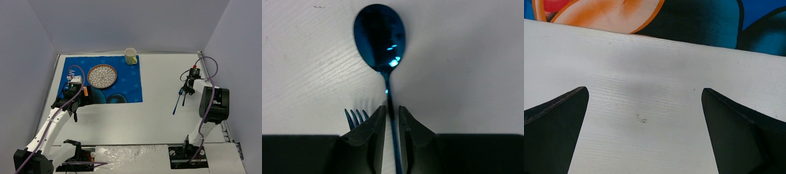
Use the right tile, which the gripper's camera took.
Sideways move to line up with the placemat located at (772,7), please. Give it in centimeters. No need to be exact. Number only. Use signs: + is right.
+16
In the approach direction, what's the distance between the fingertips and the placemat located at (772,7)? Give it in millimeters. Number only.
141
